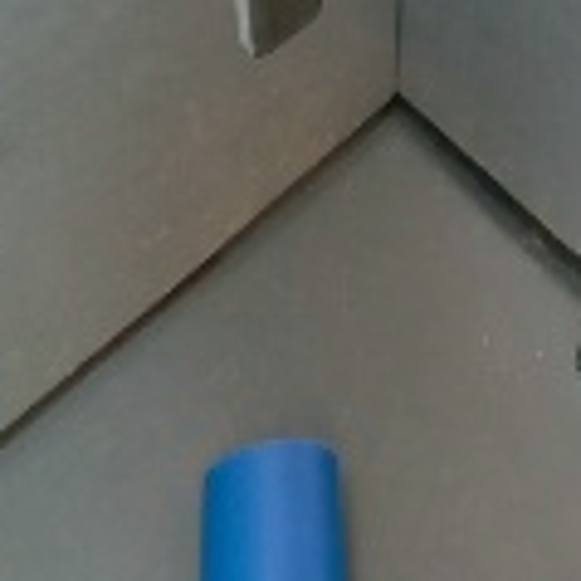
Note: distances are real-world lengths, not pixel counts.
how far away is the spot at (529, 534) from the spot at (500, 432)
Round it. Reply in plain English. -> The real-world distance between the spot at (500, 432) and the spot at (529, 534) is approximately 4 cm.
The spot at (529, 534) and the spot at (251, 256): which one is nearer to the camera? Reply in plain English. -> The nearer to the camera, of the spot at (529, 534) and the spot at (251, 256), is the spot at (529, 534).
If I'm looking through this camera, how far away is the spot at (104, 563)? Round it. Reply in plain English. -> The depth at the spot at (104, 563) is 30 cm.
